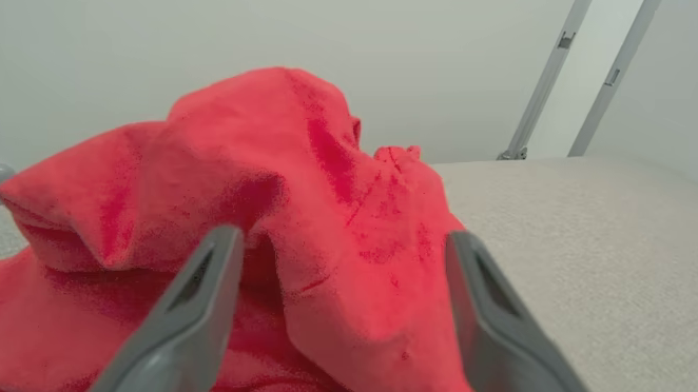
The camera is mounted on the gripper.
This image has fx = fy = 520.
| the clothing near [330, 159] z distance from camera | 6 inches |
| the spot at [258, 349] z distance from camera | 6 inches |
| the spot at [414, 65] z distance from camera | 35 inches |
| the spot at [115, 1] z distance from camera | 22 inches |
| the spot at [634, 14] z distance from camera | 43 inches |
| the spot at [524, 99] z distance from camera | 47 inches |
| the spot at [596, 319] camera distance | 14 inches |
| the spot at [227, 8] camera distance | 25 inches |
